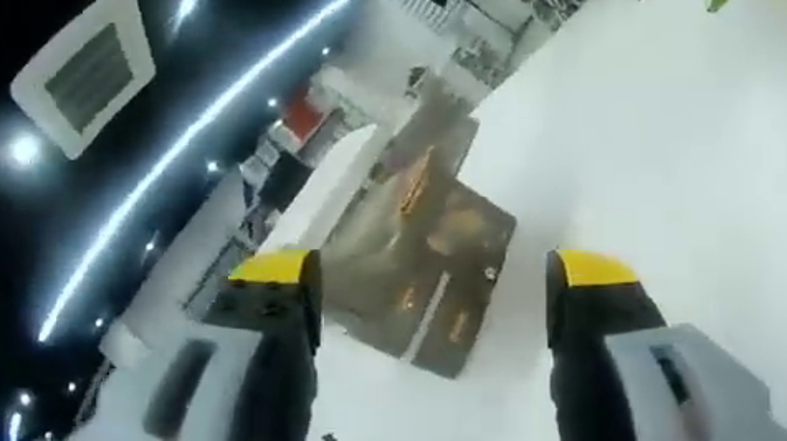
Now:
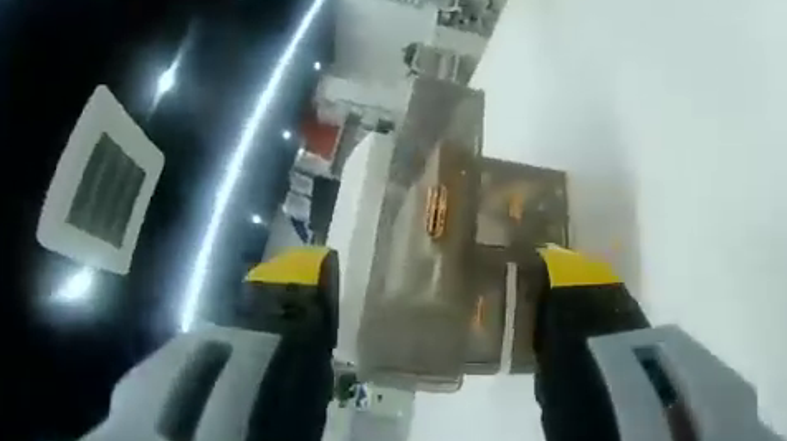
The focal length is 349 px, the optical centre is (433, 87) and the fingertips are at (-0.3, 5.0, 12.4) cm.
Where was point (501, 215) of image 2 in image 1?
[453, 233]
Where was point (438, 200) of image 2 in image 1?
[417, 187]
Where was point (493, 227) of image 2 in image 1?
[442, 238]
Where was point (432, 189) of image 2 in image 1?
[414, 179]
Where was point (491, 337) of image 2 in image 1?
[408, 326]
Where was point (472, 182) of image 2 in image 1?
[441, 194]
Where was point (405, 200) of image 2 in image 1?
[385, 185]
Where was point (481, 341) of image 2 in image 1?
[402, 325]
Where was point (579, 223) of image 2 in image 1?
[513, 264]
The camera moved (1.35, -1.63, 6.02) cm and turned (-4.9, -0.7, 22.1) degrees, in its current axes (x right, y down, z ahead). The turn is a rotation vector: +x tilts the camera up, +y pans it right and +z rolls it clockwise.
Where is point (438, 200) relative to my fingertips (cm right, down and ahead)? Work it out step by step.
In image 1: (417, 187)
Lens distortion: small
With the camera's turn undone = (417, 187) rotated by (4.9, 0.7, -22.1) degrees = (454, 154)
Shift in y = 154 − 200 = -46 px
Pixels from centre = 154 − 87 = 67 px
Depth = (focal length × move down − pixels from centre × move ahead) ÷ shift = (349 × (-1.63) − 67 × 6.02) ÷ (-46) = (-568.87 − 403.34) ÷ (-46) = -972.21 ÷ (-46) = 21.1 cm
Right of the camera ≈ 0.3 cm
Down from the camera ≈ 7.1 cm
Offset = (right, down, depth) − fingertips = (0.3, 7.1, 21.1) − (-0.3, 5.0, 12.4) = (0.6, 2.1, 8.7) cm
Is that point where the fingertips would close? no
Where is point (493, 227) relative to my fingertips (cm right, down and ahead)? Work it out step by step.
In image 1: (442, 238)
Lens distortion: small
With the camera's turn undone = (442, 238) rotated by (4.9, 0.7, -22.1) degrees = (495, 190)
Shift in y = 190 − 227 = -37 px
Pixels from centre = 190 − 87 = 103 px
Depth = (focal length × move down − pixels from centre × move ahead) ÷ shift = (349 × (-1.63) − 103 × 6.02) ÷ (-37) = (-568.87 − 620.06) ÷ (-37) = -1188.93 ÷ (-37) = 32.1 cm
Right of the camera ≈ 5.9 cm
Down from the camera ≈ 13.8 cm
Offset = (right, down, depth) − fingertips = (5.9, 13.8, 32.1) − (-0.3, 5.0, 12.4) = (6.2, 8.8, 19.7) cm
Is that point where the fingertips would close? no
